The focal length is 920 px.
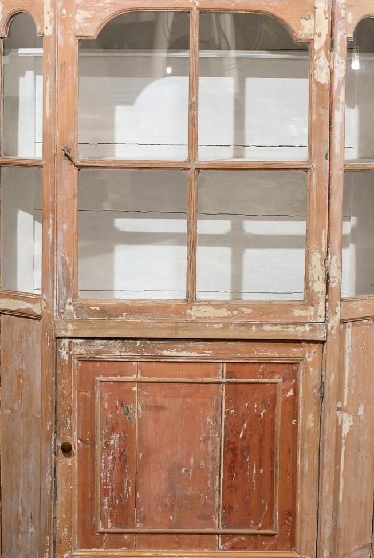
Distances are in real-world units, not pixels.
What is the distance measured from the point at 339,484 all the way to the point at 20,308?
3.72 feet

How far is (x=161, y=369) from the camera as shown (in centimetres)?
283

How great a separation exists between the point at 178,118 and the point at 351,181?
22.5 inches

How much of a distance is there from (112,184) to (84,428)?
0.75m

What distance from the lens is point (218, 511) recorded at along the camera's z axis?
9.43ft

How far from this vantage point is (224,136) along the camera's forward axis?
2854mm

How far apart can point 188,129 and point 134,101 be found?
0.67 ft

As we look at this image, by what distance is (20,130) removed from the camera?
288 cm

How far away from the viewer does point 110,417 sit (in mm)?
2840

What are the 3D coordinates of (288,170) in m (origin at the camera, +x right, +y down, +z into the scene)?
(0.31, -0.33, 2.80)

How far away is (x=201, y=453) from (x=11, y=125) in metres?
1.18

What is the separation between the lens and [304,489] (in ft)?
9.37

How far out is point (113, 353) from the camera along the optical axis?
2815mm

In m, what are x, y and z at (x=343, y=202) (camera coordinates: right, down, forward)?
(0.48, -0.23, 2.83)

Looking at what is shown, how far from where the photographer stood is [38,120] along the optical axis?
9.39 feet

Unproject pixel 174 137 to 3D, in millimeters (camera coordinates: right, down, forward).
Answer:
(-39, -437, 2835)

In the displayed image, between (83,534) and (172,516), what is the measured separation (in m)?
0.28

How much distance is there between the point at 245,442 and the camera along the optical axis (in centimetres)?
285
